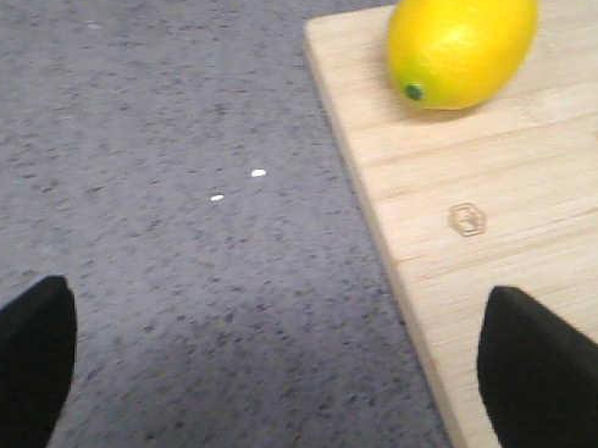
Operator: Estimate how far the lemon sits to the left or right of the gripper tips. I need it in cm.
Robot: right: 7.9 cm
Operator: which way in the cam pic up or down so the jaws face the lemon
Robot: up
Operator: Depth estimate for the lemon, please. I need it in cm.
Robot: 26.1 cm
